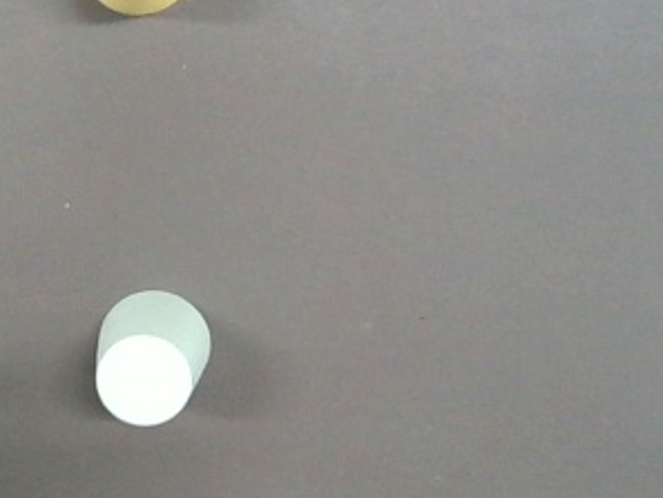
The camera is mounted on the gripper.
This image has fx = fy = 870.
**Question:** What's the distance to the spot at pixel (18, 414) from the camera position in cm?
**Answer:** about 57.1cm

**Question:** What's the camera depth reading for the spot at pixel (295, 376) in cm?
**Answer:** about 59.3cm

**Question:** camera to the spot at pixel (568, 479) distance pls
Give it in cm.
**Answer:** about 63.0cm

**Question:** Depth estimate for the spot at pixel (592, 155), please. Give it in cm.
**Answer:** about 59.5cm

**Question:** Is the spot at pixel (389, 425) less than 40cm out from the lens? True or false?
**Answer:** false

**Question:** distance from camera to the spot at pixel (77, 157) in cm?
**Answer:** about 55.0cm

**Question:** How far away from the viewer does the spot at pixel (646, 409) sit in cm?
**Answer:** about 62.9cm

